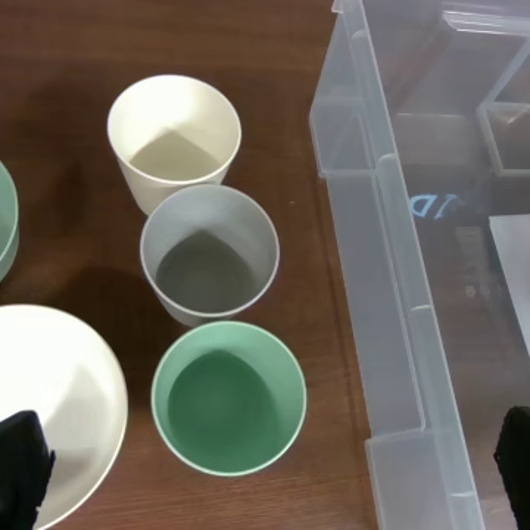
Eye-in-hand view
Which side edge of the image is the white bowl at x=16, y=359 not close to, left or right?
right
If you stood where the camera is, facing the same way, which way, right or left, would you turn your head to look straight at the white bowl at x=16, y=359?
left
